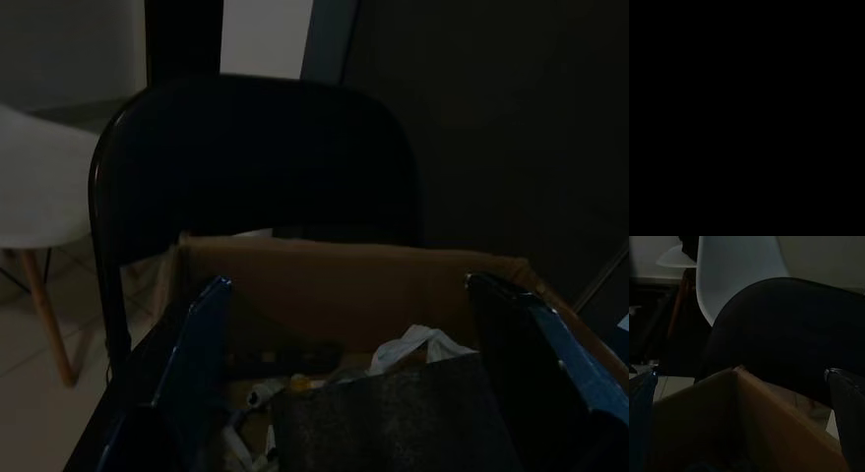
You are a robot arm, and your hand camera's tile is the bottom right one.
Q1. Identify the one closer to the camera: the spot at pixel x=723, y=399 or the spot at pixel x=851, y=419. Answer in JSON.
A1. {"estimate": "spot at pixel x=851, y=419"}

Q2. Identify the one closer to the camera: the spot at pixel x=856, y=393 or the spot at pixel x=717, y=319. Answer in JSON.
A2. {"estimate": "spot at pixel x=856, y=393"}

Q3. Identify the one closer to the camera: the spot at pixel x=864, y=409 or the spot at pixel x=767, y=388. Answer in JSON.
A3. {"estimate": "spot at pixel x=864, y=409"}

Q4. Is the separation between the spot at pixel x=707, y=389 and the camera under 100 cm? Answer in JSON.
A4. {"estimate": true}

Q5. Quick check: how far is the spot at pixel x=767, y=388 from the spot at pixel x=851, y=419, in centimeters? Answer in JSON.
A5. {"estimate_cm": 42.6}

